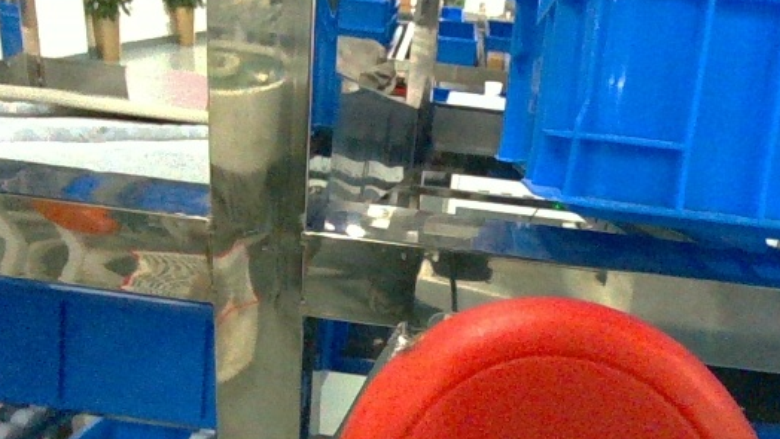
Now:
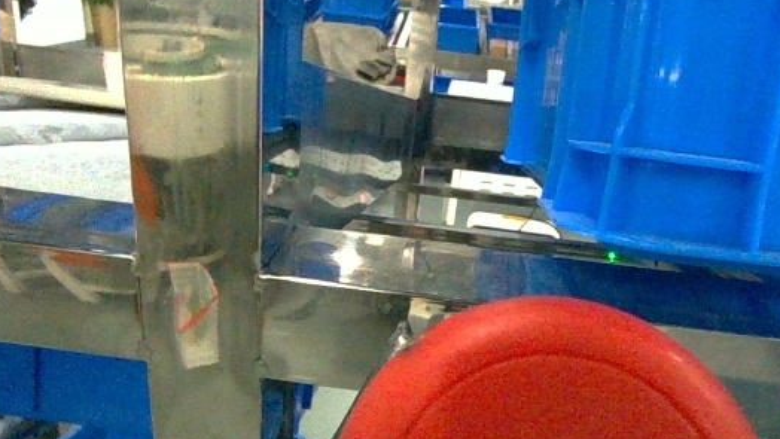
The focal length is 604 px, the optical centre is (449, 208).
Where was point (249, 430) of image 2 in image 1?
[293, 361]
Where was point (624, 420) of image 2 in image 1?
on the gripper
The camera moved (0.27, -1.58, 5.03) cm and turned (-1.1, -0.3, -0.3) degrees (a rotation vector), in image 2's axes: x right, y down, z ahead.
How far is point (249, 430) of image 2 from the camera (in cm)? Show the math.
Match in image 1: (293, 361)
Lens distortion: small
With the camera's turn undone = (293, 361) rotated by (1.1, 0.3, 0.3) degrees = (296, 348)
Parallax in y = 348 - 430 = -82 px
Pixels from centre = 348 - 208 = 140 px
Depth = (focal length * move down - pixels from centre * move ahead) / parallax = (604 * (-1.58) - 140 * 5.03) / (-82) = (-954.32 - 704.2) / (-82) = -1658.52 / (-82) = 20.2 cm
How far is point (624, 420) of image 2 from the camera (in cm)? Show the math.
Match in image 1: it moves with the camera, so can't triangulate
Depth ≈ 5.6 cm
